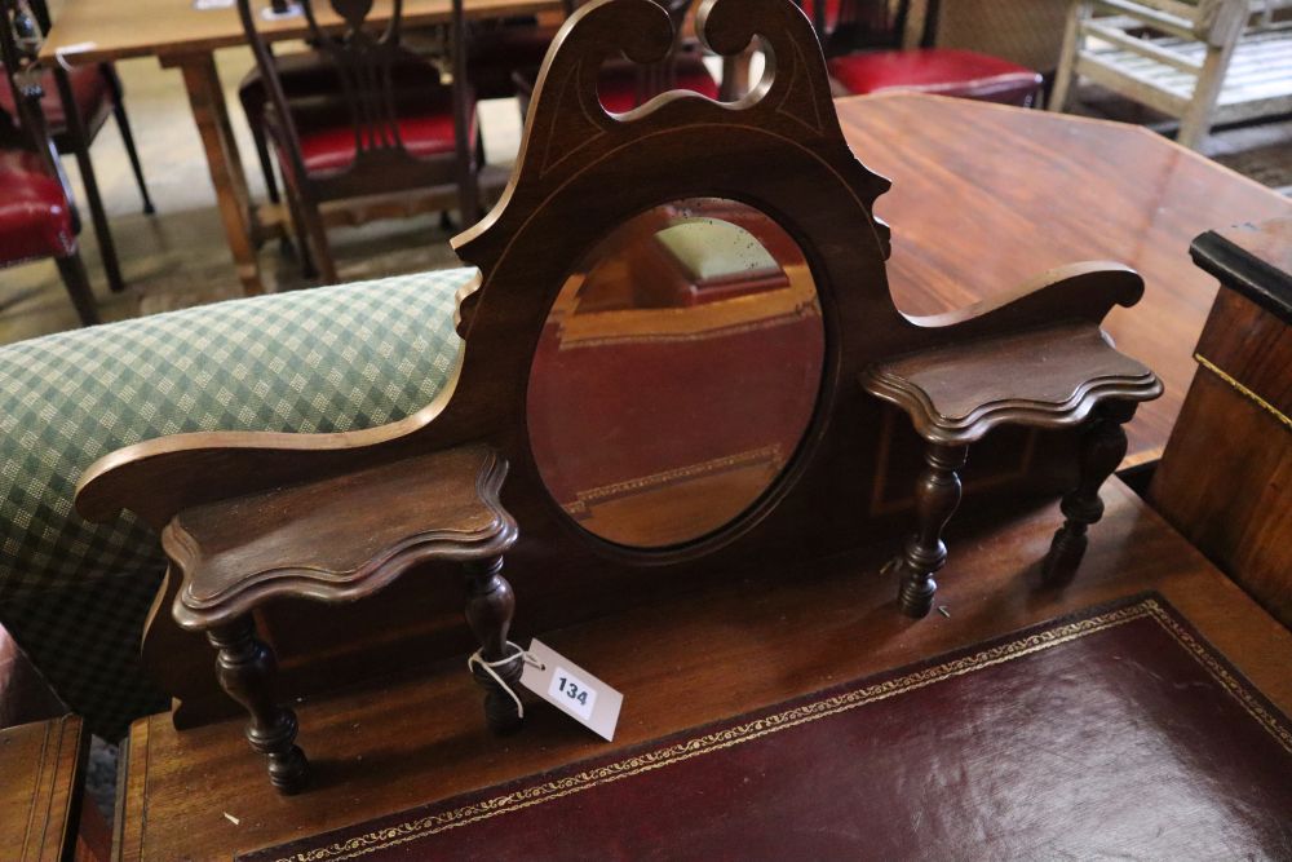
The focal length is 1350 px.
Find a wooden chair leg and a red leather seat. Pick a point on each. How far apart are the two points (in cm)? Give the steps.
Wooden chair leg: pixel (88, 182), depth ≈ 294.9 cm
Red leather seat: pixel (937, 74), depth ≈ 292.4 cm
Offset across the image ≈ 185.8 cm
Depth offset = 294.9 - 292.4 = 2.5 cm
Total distance = √(offset across the image² + depth offset²) = √(185.8² + 2.5²) = 185.8 cm
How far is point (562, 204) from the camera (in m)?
1.167
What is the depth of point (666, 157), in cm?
118.3
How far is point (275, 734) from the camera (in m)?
1.217
